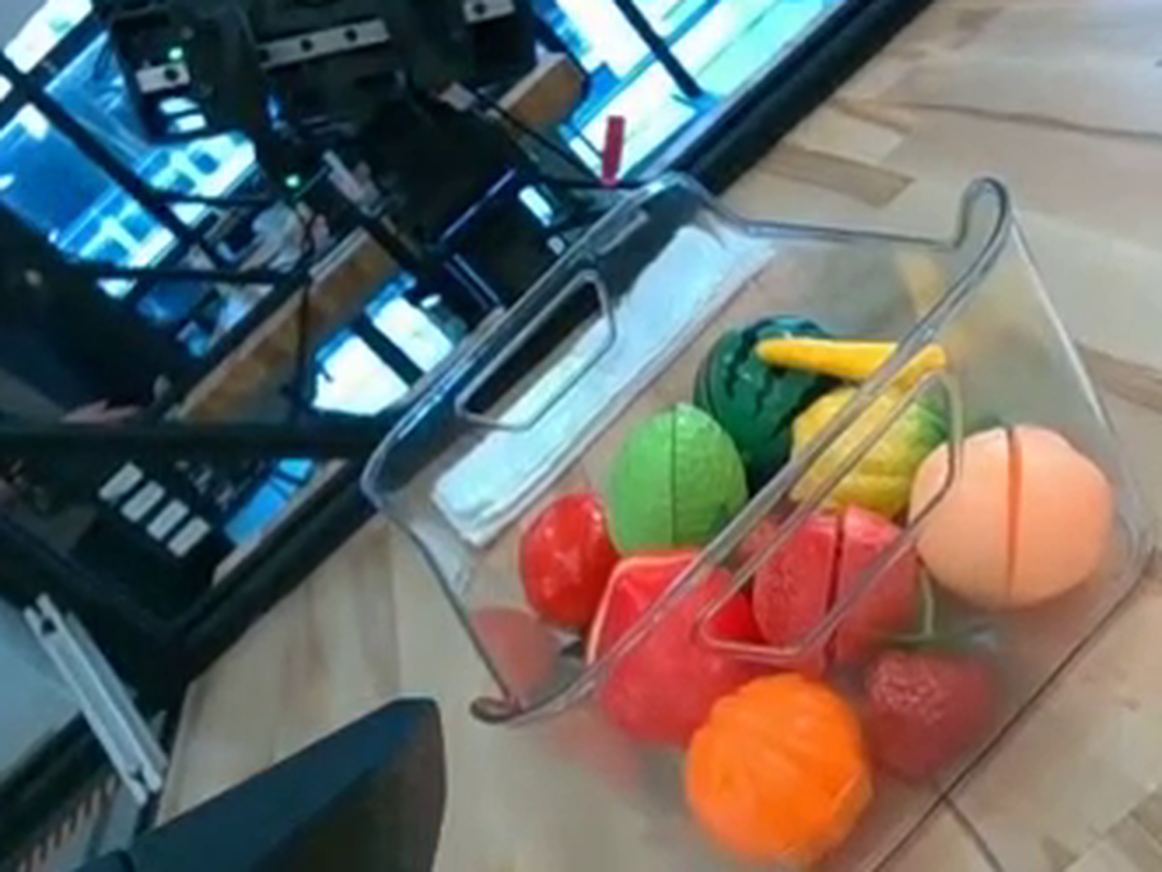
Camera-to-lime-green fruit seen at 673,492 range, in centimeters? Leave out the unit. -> 37.2
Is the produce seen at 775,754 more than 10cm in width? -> no
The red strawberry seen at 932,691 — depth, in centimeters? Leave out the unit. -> 28.6
